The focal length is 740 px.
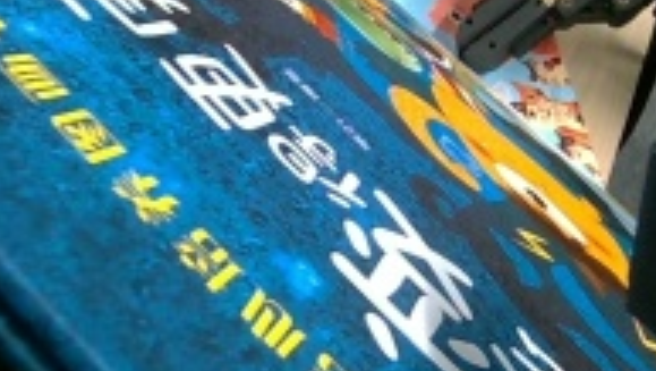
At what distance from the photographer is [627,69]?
464 mm

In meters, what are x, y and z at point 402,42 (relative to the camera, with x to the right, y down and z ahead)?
(0.027, -0.053, 0.275)

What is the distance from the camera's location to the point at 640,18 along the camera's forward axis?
0.504 m

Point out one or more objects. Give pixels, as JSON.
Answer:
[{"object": "blue book", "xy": [243, 165]}]

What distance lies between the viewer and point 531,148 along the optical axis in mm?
290

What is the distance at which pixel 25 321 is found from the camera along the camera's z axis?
0.188ft

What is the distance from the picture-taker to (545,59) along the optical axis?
369 millimetres

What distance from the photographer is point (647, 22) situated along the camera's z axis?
0.504 metres

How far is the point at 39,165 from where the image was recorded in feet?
0.227

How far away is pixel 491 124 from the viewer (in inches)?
10.74
